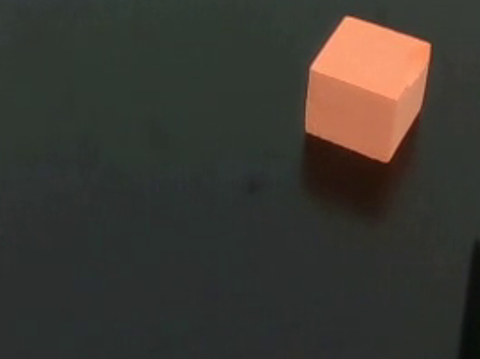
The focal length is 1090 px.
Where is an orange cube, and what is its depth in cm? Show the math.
Location: (369, 72)
Endpoints: (346, 146), (384, 30)
Span in pixels = √((384 - 346)² + (146 - 30)²) = 122 px
True span ≈ 4.9 cm
Distance from the camera = focal length × true span / span in pixels = 1090 × 4.9 / 122 = 43.8 cm
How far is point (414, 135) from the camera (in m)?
0.44
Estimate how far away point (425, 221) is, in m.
0.41
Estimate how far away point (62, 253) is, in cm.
40.6
